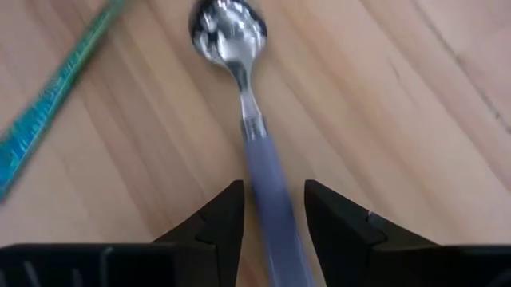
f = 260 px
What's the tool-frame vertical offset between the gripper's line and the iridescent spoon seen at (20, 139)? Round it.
Up: 2 cm.
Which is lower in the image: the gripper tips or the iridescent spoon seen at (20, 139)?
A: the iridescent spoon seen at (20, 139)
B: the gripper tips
B
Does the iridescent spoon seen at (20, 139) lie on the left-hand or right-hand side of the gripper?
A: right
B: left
B
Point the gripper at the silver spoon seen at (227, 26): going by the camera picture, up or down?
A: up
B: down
A
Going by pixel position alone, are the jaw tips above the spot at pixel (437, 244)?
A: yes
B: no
A
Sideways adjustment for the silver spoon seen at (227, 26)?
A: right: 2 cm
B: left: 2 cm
B
